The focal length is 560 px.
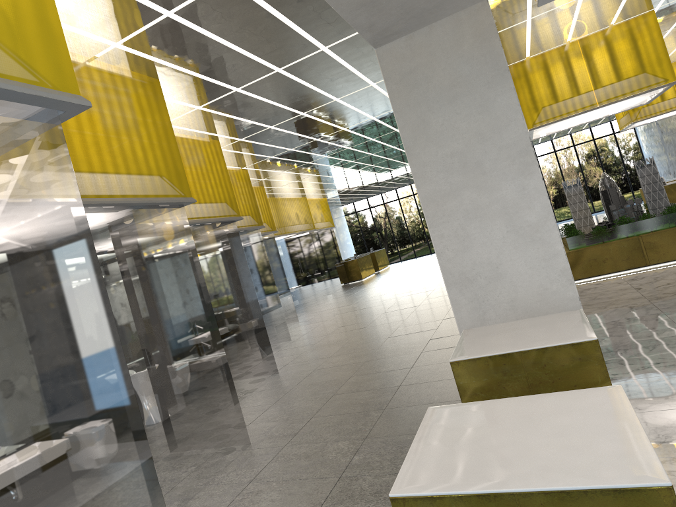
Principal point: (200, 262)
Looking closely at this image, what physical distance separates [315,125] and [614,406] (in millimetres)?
12550

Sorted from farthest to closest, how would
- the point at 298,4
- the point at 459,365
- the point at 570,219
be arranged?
the point at 570,219
the point at 298,4
the point at 459,365

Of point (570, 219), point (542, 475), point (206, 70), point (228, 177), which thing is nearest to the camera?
point (542, 475)

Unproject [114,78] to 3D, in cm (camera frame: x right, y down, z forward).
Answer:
(-121, -258, 791)

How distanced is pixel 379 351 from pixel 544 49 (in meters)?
8.57

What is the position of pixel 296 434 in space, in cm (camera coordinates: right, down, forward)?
(144, 262, 855)

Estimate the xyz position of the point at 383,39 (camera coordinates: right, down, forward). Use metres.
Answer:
(2.73, -3.31, 8.37)

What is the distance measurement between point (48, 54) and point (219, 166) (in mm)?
10331

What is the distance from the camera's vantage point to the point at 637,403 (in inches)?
247

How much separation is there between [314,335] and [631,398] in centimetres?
1211

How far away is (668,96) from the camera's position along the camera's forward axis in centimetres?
2142

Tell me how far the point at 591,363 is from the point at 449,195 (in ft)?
12.4

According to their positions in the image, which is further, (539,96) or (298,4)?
(539,96)

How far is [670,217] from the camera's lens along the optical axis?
1384cm

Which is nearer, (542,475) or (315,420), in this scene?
(542,475)

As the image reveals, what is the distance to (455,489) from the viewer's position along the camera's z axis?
3019mm

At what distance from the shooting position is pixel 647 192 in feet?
51.4

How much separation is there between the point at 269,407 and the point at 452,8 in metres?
7.24

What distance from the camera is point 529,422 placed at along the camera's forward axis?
364 centimetres

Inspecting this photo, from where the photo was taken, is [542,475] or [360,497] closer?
[542,475]

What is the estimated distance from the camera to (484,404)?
4.19m

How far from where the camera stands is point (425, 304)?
18.6 m

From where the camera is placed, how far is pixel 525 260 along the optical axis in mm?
8000
